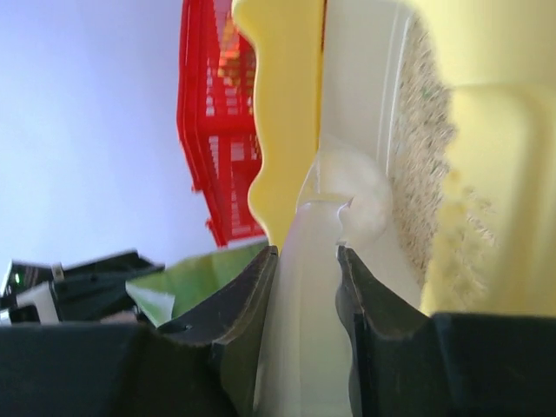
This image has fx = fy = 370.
Operator: Estimate the distance from the camera to the pale scoop at column 348, row 195. No need to be exact. Write numbers in words.
Robot: seventeen centimetres
Operator: Distance of the pale scoop at column 348, row 195 relative to the point at column 55, row 287? No need to be exact. Write numbers in words.
Robot: forty centimetres
Operator: The point at column 527, row 362 and the point at column 135, row 175: which is further from the camera?
Robot: the point at column 135, row 175
Operator: how far away is the point at column 55, row 287 from the camera in this shot
No need to be exact. Write numbers in words.
Robot: forty-four centimetres
